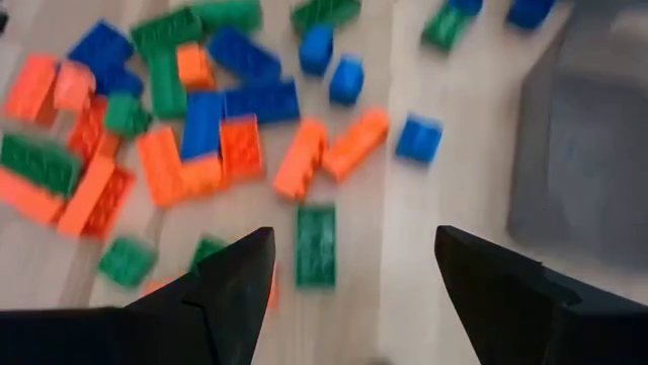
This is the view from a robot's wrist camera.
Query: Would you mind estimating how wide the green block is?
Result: About 3 centimetres.
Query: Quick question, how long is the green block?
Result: About 6 centimetres.
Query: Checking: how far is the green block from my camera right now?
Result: About 25 centimetres.
